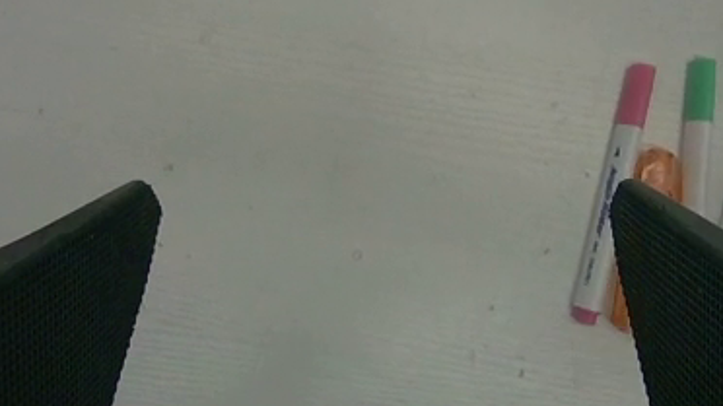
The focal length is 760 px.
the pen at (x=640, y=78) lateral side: Right
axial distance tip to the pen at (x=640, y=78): 17 centimeters
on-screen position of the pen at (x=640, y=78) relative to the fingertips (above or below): Above
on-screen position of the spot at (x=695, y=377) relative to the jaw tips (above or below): Below
